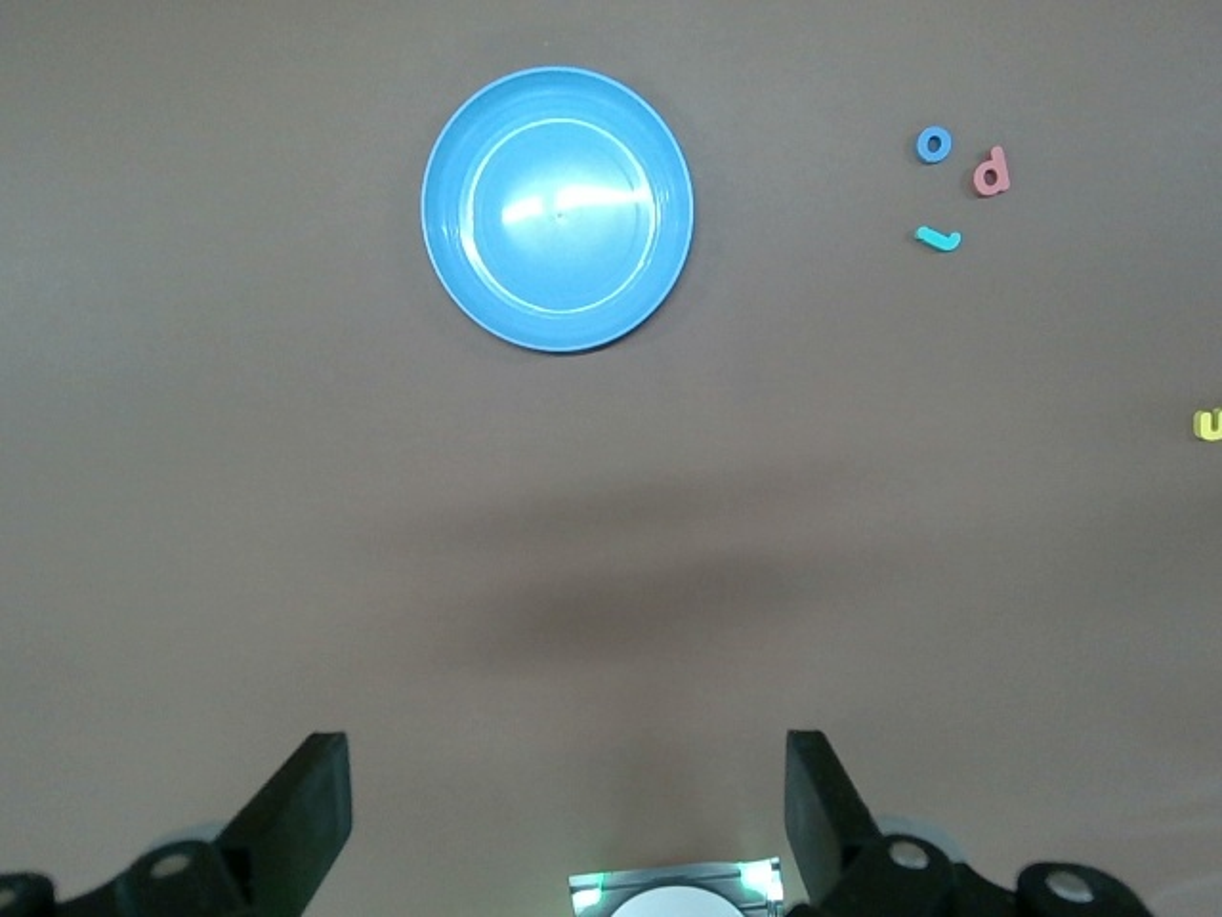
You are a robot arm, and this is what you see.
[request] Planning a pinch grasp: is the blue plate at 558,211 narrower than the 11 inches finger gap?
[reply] Yep.
